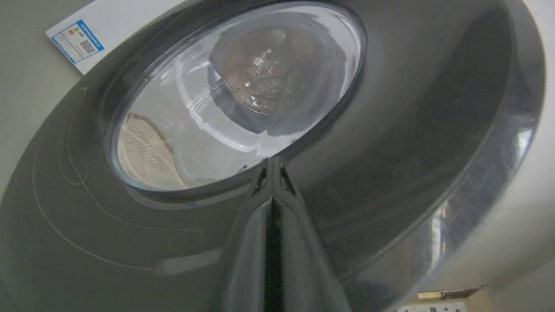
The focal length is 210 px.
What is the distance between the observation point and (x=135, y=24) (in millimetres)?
438

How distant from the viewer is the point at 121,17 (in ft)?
1.41

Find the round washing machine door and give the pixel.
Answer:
(412, 129)

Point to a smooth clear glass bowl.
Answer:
(195, 108)

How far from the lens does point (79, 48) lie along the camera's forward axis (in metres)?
0.48

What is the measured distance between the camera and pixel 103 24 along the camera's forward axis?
44.1 centimetres
